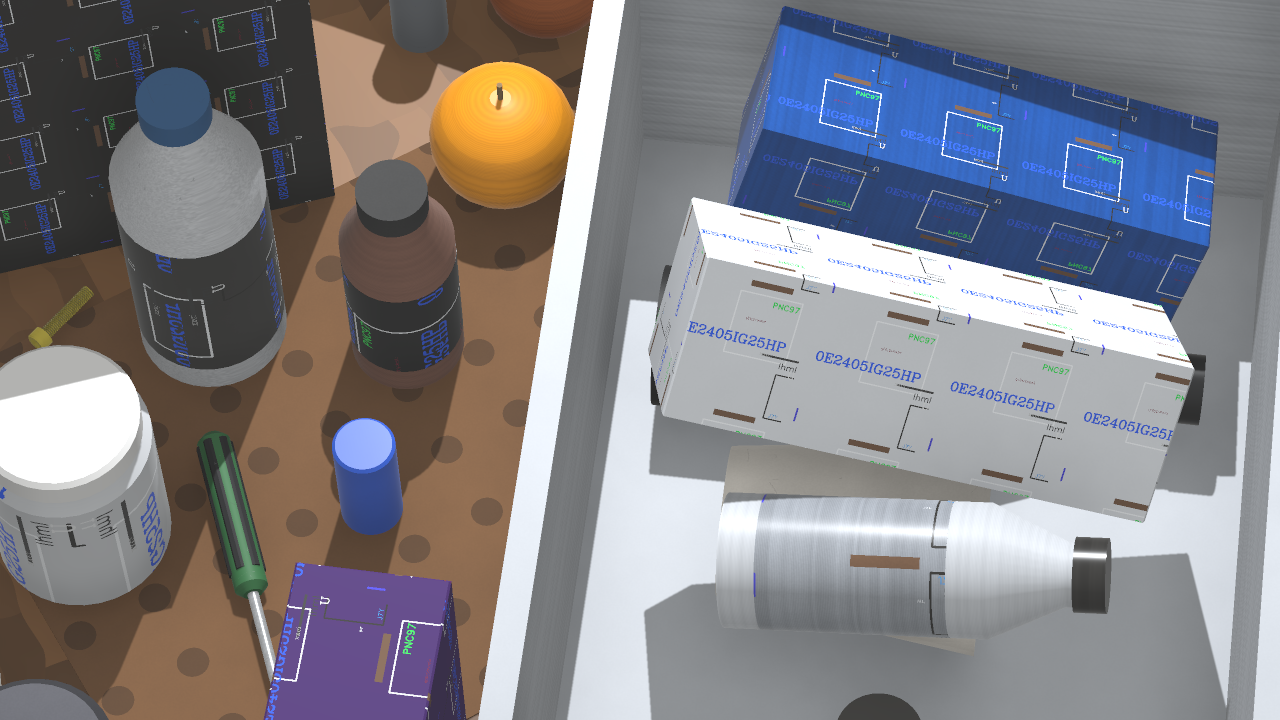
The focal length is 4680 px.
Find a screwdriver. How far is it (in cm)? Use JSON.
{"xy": [236, 529], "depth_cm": 197.0}
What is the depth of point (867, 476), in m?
1.898
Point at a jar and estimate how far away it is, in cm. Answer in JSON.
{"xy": [78, 477], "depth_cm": 188.2}
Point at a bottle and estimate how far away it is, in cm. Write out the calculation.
Location: (897, 567)
Edges: (716, 560), (1110, 575)
Size in the image = √((1110 - 716)² + (575 - 560)²) = 394 px
True size ≈ 15.5 cm
Distance = focal length · true size / size in the image = 4680 · 15.5 / 394 = 184.1 cm
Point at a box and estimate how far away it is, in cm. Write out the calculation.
Location: (918, 361)
Edges: (661, 302), (1177, 422)
Size in the image = √((1177 - 661)² + (422 - 302)²) = 530 px
True size ≈ 21.1 cm
Distance = focal length · true size / size in the image = 4680 · 21.1 / 530 = 186.3 cm
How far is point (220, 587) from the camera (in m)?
1.973
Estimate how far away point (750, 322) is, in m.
1.827
